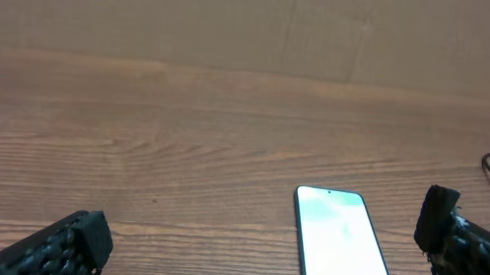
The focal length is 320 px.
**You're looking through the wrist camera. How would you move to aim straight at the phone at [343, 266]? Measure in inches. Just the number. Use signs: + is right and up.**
(3.1, -6.5)

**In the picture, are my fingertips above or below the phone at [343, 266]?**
above

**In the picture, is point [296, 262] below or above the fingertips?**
below

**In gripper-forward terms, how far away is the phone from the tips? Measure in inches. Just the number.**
4.6

